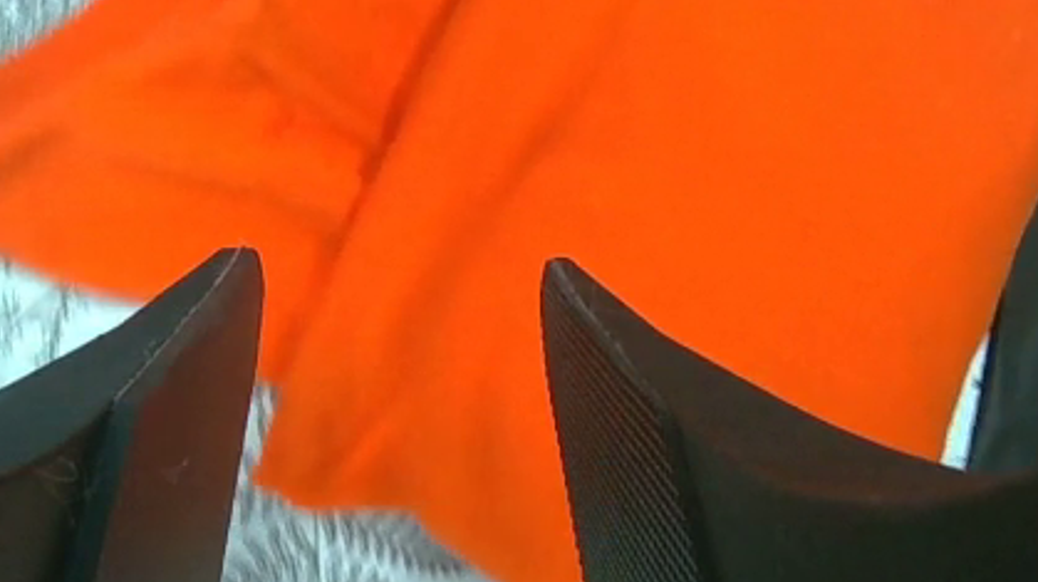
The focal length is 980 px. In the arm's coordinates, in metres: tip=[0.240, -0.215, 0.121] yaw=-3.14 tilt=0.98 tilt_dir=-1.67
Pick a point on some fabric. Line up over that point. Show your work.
Fabric: at (798, 73)
Going straight down, the gripper lands at: (345, 264)
Gap right in the image ≈ 0.110 m
Gap up in the image ≈ 0.047 m
Image right, in the arm's axes = (cos(yaw), sin(yaw)) = (cos(-3.14), sin(-3.14)) = (-1.000, -0.002)
Image up, in the arm's axes = (-sin(yaw), cos(yaw)) = (0.002, -1.000)
Move = gap right × image right + gap up × image up = 0.110 × (-1.000, -0.002) + 0.047 × (0.002, -1.000) = (-0.110, -0.047) m
Target = tip + move = (0.240, -0.215) + (-0.110, -0.047) = (0.130, -0.262) m
Length of the move = √((-0.110)² + (-0.047)²) = 0.120 m
Lined up before the move (within 0.02 m)? 0.120 ≥ 0.02, so no
